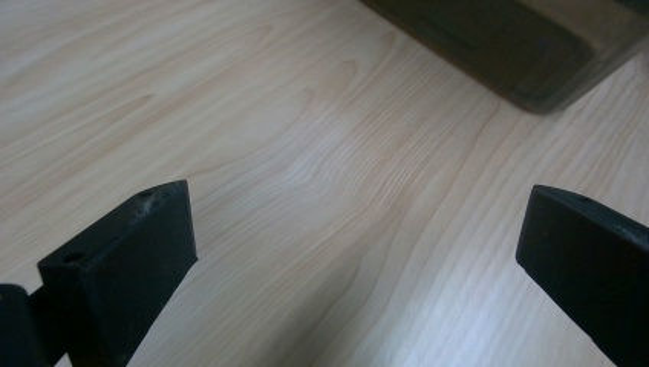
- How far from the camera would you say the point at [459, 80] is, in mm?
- Somewhere near 235 mm.
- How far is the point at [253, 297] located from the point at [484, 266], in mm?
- Just about 115 mm.
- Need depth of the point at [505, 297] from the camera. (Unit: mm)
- Roughly 161 mm.
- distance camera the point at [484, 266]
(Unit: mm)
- Depth: 168 mm.
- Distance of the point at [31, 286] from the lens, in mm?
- It's roughly 135 mm from the lens.
